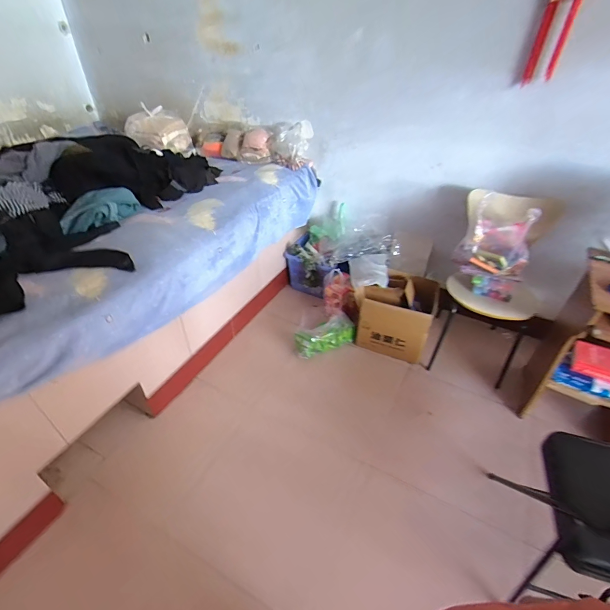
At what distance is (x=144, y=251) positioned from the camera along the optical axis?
1.382m

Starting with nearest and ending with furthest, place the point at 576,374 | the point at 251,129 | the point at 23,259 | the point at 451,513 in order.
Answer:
the point at 23,259 → the point at 451,513 → the point at 576,374 → the point at 251,129

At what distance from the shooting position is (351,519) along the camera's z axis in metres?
1.457

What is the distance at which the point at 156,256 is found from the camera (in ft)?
4.434

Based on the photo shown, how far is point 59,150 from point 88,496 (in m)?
1.451

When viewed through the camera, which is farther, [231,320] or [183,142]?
[183,142]

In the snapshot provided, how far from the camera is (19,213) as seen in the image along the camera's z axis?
1.290 m

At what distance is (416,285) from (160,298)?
1243mm

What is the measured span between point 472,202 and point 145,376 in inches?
66.38

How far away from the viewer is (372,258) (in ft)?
6.424

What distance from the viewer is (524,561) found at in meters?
1.275

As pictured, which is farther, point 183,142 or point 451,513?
point 183,142

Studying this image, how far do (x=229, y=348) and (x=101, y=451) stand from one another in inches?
28.09

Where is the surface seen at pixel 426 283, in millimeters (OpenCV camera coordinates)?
(645, -117, 1900)

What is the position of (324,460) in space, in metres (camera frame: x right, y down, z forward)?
(0.085, 0.676, 1.557)

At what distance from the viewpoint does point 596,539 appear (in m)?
0.886

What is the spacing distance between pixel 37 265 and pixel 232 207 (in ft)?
2.678

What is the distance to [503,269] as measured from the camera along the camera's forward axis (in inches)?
60.77

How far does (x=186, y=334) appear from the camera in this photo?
5.488ft

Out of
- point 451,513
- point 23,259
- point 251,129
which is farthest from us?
point 251,129

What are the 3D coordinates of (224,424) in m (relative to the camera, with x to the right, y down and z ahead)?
(-0.396, 0.590, 1.759)

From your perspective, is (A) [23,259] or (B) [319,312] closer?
(A) [23,259]

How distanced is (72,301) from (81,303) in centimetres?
3.1
